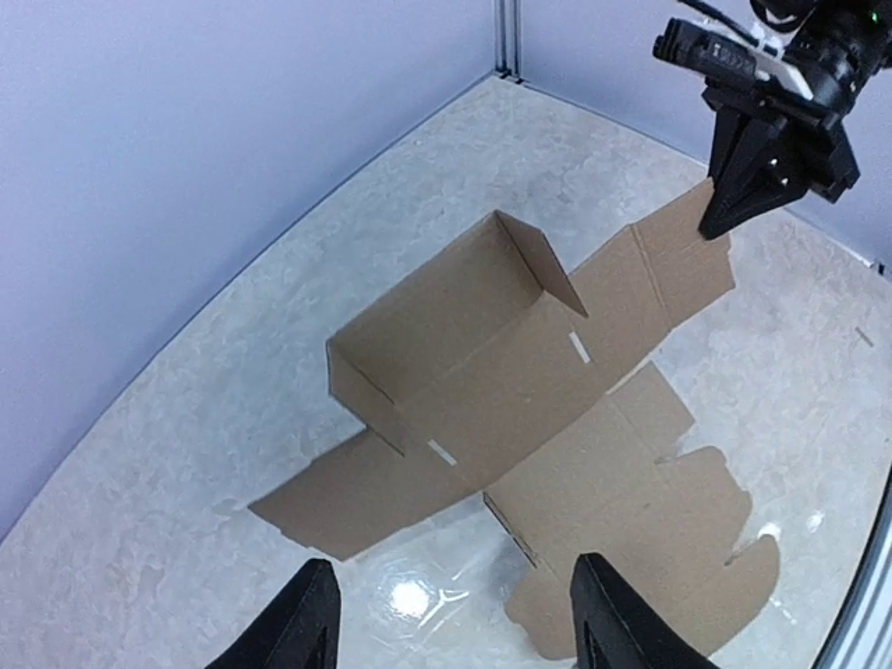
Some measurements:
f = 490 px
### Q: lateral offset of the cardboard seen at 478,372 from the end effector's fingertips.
0.017 m to the right, more or less.

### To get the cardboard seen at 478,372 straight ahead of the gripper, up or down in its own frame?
You'd move down.

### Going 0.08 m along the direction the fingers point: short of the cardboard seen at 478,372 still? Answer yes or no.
yes

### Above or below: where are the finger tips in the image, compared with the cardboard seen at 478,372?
The finger tips appear below the cardboard seen at 478,372 in the image.

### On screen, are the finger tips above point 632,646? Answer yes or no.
Yes.

